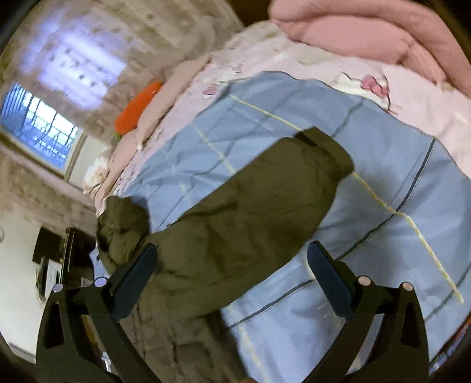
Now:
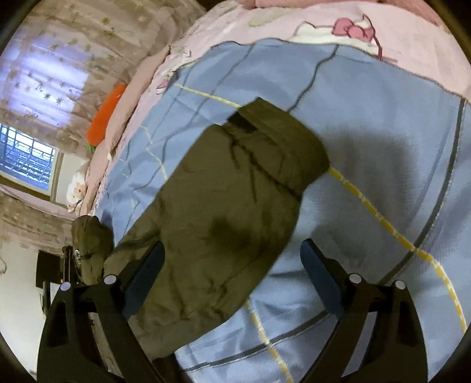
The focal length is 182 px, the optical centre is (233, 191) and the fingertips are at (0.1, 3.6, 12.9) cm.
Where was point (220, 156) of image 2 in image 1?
[295, 157]
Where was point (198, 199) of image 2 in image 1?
[277, 181]
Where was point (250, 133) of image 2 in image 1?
[312, 146]
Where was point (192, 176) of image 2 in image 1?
[271, 166]
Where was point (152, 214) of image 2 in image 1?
[229, 191]
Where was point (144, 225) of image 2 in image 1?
[218, 199]
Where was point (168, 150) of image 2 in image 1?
[234, 147]
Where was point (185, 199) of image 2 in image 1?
[264, 180]
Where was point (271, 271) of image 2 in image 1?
[320, 226]
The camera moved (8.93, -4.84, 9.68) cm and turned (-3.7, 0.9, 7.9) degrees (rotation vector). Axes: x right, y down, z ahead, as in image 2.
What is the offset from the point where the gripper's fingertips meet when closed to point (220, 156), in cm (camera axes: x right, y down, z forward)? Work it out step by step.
Same point in image 1: (295, 157)
Lens distortion: too large to triangulate
Depth by eye ≈ 15.9 cm
Right of the camera ≈ -1.2 cm
Down from the camera ≈ -3.2 cm
From the fingertips = (right, down, depth) - fingertips = (-1.2, -3.2, 15.9) - (0.1, 3.6, 12.9) = (-1.3, -6.8, 3.0) cm
Between the fingers? no
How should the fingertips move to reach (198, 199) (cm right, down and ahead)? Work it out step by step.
Same point in image 1: (277, 181)
Lens distortion: small
With the camera's turn undone = (277, 181) rotated by (3.7, -0.9, -7.9) degrees = (272, 163)
Disparity in x = 272 - 198 = 74 px
Pixels from centre = 272 - 233 = 39 px
Depth = (focal length * move right - pixels from centre * move ahead) / disparity = (182 * 8.93 - 39 * 9.68) / 74 = (1625.26 - 377.52) / 74 = 1247.74 / 74 = 16.9 cm
Right of the camera = (x - centre x) * depth / focal length = (198 - 233) * 16.9 / 182 = -3.2 cm
Down from the camera = (y - centre y) * depth / focal length = (199 - 191) * 16.9 / 182 = 0.7 cm
From the fingertips = (right, down, depth) - fingertips = (-3.2, 0.7, 16.9) - (0.1, 3.6, 12.9) = (-3.3, -2.9, 4.0) cm
Between the fingers? no
